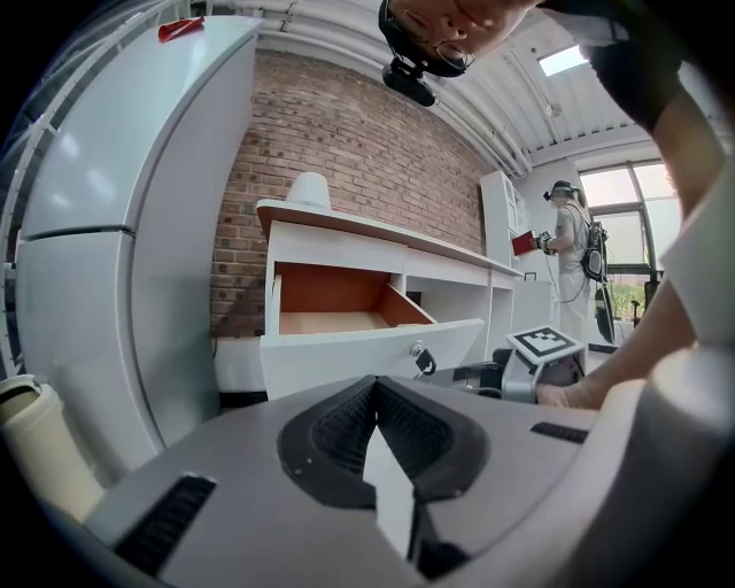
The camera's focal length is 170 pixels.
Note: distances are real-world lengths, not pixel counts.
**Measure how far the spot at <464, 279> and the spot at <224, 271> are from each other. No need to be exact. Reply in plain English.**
The straight-line distance between the spot at <464, 279> and the spot at <224, 271> is 1018 mm.

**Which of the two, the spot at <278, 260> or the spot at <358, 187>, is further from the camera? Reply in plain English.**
Checking the spot at <278, 260> against the spot at <358, 187>, the farther from the camera turns out to be the spot at <358, 187>.

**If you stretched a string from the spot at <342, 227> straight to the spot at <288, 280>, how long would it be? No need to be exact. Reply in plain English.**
Going straight from the spot at <342, 227> to the spot at <288, 280> covers 169 mm.

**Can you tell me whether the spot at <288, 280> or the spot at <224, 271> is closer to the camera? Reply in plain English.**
In the comparison between the spot at <288, 280> and the spot at <224, 271>, the closer to the camera is the spot at <288, 280>.

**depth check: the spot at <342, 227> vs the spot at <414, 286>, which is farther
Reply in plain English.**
Out of the spot at <342, 227> and the spot at <414, 286>, the one further from the camera is the spot at <414, 286>.

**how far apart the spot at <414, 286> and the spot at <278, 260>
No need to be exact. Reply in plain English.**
The distance from the spot at <414, 286> to the spot at <278, 260> is 825 mm.

